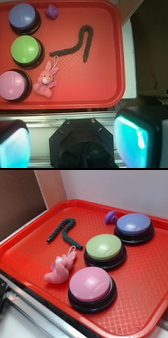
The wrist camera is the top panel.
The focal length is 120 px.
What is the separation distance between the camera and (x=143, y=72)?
33.6 centimetres

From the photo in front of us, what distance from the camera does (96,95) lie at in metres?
0.31

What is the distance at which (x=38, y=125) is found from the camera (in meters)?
0.27

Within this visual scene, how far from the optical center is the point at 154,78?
1.100 feet

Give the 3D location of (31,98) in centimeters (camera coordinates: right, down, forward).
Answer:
(-13.6, 3.6, 28.4)

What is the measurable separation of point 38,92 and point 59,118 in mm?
81

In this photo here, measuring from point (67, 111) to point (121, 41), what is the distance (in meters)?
0.24

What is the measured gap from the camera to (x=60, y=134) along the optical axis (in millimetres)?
256

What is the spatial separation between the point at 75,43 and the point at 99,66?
9.3 cm

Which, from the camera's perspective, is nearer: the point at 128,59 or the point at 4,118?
the point at 4,118

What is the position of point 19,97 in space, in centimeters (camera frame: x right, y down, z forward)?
(-15.1, 3.1, 25.4)

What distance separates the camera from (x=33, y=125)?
0.27 meters

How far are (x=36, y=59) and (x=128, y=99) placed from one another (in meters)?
0.27

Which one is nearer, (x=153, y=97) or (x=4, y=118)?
(x=4, y=118)

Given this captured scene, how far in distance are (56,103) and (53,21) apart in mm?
227

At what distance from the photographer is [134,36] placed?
1.114 feet

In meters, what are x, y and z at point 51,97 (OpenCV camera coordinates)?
(-0.082, 0.036, 0.293)

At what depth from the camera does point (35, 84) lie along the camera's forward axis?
0.894 ft

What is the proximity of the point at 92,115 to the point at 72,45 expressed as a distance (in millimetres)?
195

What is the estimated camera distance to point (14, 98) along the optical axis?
9.82 inches
